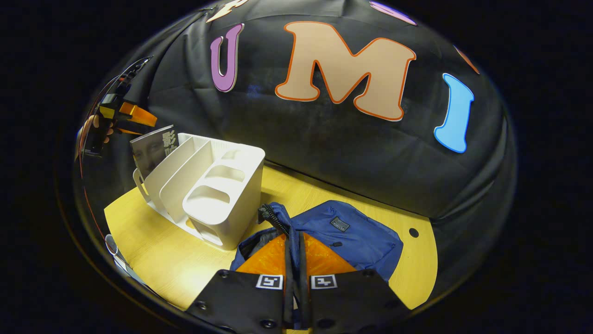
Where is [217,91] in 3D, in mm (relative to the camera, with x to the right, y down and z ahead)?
(-337, -385, 477)

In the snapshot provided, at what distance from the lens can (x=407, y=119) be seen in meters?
0.306

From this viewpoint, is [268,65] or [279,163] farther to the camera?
[279,163]

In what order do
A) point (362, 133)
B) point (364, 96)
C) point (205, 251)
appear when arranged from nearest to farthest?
1. point (205, 251)
2. point (364, 96)
3. point (362, 133)

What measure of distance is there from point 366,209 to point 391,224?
0.127 m

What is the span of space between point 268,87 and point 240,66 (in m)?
0.156

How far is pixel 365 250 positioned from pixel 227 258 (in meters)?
0.327

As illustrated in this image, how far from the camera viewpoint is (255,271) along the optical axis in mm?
73

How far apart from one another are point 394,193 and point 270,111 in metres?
0.564

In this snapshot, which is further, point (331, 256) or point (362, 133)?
point (362, 133)

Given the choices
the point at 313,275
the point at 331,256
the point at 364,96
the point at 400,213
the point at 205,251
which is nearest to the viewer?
the point at 313,275

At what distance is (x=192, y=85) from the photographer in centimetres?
49.5

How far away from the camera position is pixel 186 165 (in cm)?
31.8

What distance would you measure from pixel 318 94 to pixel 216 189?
0.371 m

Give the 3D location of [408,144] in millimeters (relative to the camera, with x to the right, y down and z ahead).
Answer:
(335, -90, 348)

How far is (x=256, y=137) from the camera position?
56.0cm

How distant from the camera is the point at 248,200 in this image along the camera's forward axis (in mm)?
313

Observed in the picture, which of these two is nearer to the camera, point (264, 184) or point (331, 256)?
point (331, 256)

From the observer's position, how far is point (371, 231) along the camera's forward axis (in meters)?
0.326

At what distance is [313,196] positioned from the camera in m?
0.527

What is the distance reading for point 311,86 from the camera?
0.342 metres

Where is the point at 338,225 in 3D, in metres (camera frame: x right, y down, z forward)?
(0.107, 0.159, 0.350)

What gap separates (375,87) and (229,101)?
1.697 ft
